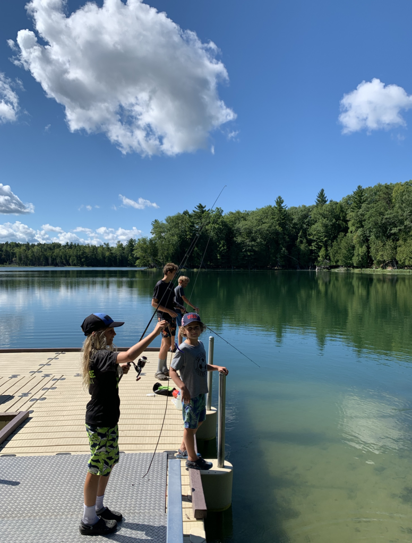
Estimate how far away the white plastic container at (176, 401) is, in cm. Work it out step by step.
Edge pixels: (176, 390), (178, 410)
Real size ≈ 28.0 cm
Size in the image = sqrt((178 - 176)^2 + (410 - 390)^2) = 20 px
Focal length ≈ 350 px
Depth = focal length * real size / size in the image = 350 * 28.0 / 20 = 490.0 cm
